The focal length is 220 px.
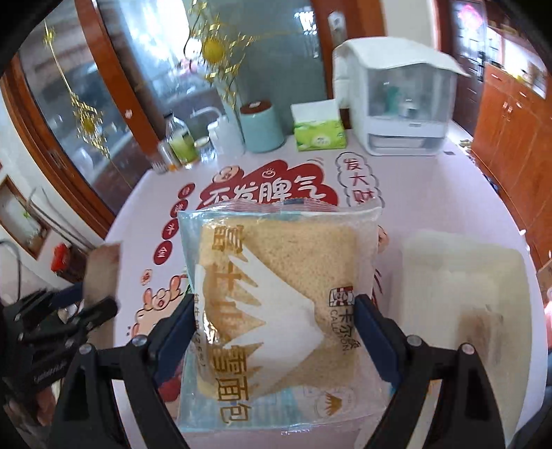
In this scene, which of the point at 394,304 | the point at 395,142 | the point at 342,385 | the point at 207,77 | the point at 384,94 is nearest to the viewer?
the point at 342,385

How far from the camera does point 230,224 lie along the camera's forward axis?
10.7 cm

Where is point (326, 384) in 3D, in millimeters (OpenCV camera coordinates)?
(25, 79, 83)

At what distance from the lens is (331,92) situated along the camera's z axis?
52.5cm

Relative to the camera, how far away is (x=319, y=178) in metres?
0.463

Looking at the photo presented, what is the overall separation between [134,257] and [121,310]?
141 millimetres

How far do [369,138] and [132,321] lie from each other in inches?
26.00

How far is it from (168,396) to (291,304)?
327mm

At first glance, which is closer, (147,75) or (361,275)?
(361,275)

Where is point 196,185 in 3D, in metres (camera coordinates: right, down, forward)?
(-0.221, -0.110, 0.557)

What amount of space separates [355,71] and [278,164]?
305 mm

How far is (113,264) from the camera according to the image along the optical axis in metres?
0.134

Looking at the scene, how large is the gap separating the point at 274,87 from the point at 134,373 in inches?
26.46

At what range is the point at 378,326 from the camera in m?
0.072

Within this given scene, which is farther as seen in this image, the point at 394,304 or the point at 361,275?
the point at 394,304

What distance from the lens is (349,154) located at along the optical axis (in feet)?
1.641

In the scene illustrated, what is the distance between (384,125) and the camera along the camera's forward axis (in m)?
0.391

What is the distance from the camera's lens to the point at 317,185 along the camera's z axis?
17.68 inches

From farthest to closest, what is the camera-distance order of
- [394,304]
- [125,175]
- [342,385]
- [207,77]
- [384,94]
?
1. [125,175]
2. [207,77]
3. [384,94]
4. [394,304]
5. [342,385]

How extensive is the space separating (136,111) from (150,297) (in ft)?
1.988

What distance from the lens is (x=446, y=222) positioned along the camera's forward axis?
1.046 feet

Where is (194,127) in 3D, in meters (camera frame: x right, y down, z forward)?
(-0.258, -0.311, 0.593)

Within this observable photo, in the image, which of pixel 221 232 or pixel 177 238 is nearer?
pixel 221 232
